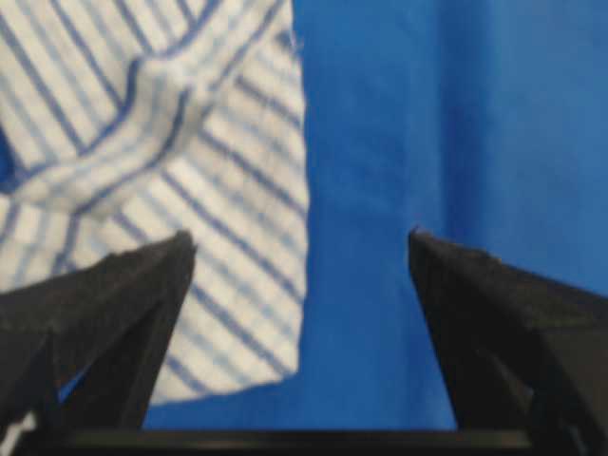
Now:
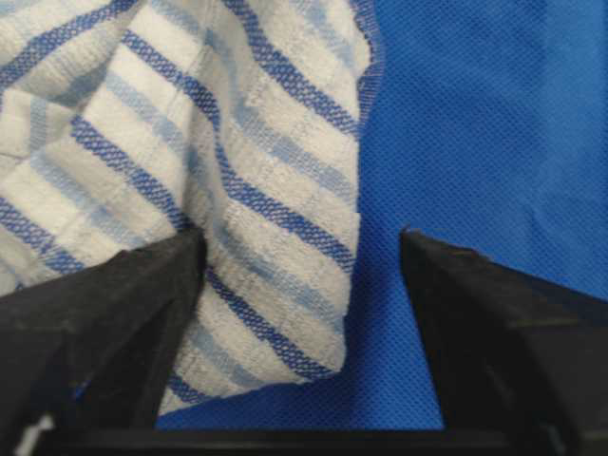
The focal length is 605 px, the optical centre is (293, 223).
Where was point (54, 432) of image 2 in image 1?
on the gripper
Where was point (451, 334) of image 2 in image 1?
on the gripper
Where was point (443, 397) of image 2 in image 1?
on the gripper
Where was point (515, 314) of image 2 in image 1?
on the gripper
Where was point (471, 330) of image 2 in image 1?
on the gripper
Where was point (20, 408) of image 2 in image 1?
on the gripper
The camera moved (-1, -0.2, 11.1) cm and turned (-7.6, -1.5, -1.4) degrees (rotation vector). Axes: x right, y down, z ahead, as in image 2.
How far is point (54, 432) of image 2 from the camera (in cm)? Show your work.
Same point in image 1: it moves with the camera, so can't triangulate
Depth by eye ≈ 8.7 cm
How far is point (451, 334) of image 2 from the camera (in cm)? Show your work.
Same point in image 1: it moves with the camera, so can't triangulate
Depth by eye ≈ 12.9 cm
